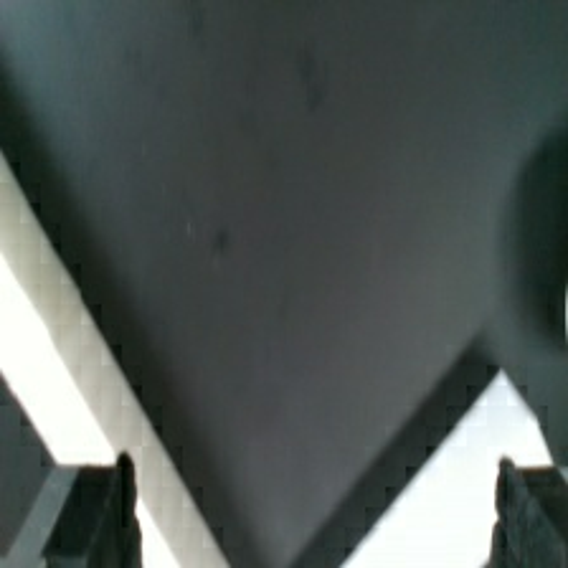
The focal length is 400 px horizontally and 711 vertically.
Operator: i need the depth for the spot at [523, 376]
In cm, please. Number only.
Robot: 21.2
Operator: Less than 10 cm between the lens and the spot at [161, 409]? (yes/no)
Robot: No.
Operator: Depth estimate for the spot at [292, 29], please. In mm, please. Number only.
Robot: 180
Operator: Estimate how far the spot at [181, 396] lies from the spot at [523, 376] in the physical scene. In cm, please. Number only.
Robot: 17.9
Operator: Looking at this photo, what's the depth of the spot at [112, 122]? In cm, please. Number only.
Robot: 18.3
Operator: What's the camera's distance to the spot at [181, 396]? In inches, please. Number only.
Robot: 8.1
